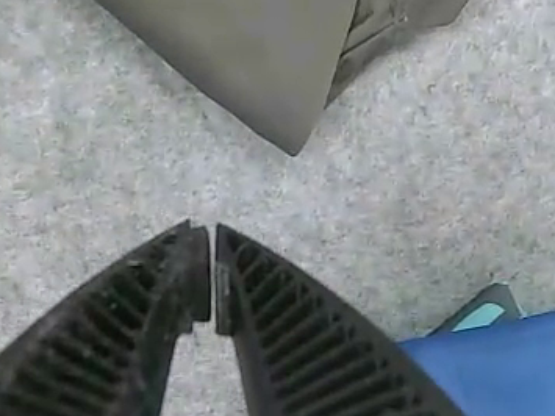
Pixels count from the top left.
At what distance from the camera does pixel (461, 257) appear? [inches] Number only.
12.0
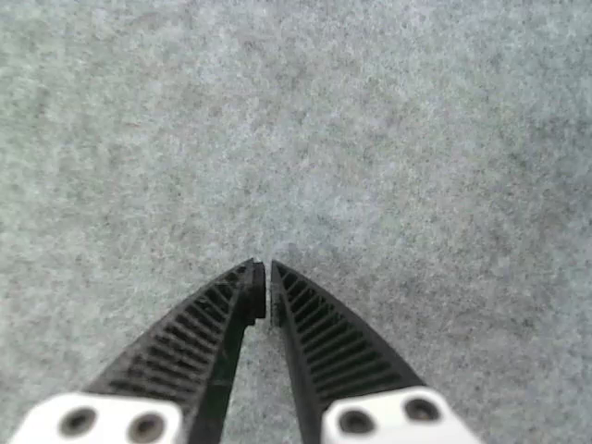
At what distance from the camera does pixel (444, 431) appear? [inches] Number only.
2.7
